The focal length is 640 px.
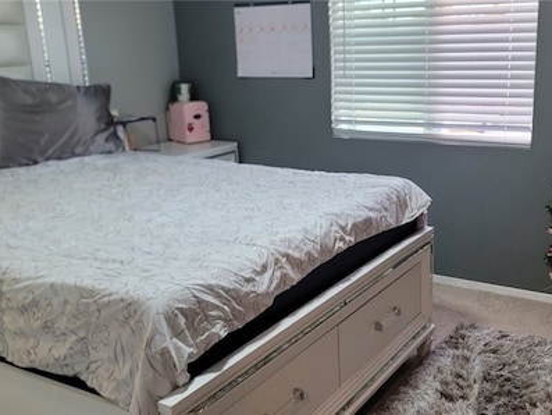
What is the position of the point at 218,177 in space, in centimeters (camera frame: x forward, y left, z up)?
(280, 24, 13)

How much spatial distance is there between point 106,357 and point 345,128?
2.41m

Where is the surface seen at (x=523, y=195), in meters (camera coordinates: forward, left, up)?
(3.12, -1.23, 0.06)

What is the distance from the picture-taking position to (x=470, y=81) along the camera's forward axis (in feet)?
10.4

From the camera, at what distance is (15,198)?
2.59m

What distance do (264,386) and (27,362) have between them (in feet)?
2.01

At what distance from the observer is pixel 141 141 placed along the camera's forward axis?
13.4 ft

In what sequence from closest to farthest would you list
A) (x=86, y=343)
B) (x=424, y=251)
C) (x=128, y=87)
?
(x=86, y=343), (x=424, y=251), (x=128, y=87)

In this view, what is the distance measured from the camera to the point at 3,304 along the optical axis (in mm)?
1753

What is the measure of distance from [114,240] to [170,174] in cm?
95

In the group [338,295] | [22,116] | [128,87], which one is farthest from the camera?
[128,87]

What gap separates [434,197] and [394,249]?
1.13 meters

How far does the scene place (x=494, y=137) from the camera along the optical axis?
3162 millimetres

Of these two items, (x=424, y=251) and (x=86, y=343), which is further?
(x=424, y=251)

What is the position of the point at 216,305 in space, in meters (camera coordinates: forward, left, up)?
(1.59, 0.14, -0.24)

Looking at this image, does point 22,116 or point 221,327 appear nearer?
point 221,327

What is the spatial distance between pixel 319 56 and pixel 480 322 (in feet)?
5.57

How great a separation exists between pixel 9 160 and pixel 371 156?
1844 mm

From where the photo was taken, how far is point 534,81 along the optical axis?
296 centimetres

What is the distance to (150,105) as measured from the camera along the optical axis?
161 inches

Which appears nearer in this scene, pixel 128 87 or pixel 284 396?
pixel 284 396

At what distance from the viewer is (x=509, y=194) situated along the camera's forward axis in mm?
3155

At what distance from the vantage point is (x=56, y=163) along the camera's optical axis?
3.17 metres
